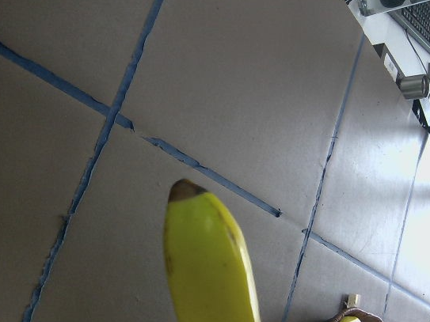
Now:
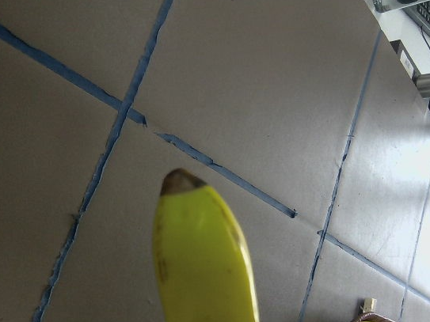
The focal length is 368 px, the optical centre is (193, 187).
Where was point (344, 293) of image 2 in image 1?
[329, 289]
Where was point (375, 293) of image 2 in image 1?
[359, 289]
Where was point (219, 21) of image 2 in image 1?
[204, 29]
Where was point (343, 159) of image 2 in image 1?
[327, 160]
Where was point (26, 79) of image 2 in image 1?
[17, 87]
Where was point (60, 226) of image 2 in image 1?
[50, 228]
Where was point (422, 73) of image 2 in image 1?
[406, 75]
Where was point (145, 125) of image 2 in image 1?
[132, 130]
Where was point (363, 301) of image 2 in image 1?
[347, 296]
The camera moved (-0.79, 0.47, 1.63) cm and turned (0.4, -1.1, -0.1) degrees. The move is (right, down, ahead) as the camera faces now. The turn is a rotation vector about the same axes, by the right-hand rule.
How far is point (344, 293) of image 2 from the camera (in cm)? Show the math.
In image 1: (329, 289)
Lens distortion: small
With the camera's turn undone = (329, 289) rotated by (-0.4, 1.1, 0.1) degrees = (337, 293)
Disparity in x = 337 - 344 = -7 px, too small to triangulate
Depth ≈ 64.7 cm
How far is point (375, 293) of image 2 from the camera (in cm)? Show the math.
In image 1: (359, 289)
Lens distortion: small
With the camera's turn undone = (359, 289) rotated by (-0.4, 1.1, 0.1) degrees = (368, 293)
Disparity in x = 368 - 375 = -7 px, too small to triangulate
Depth ≈ 72.9 cm
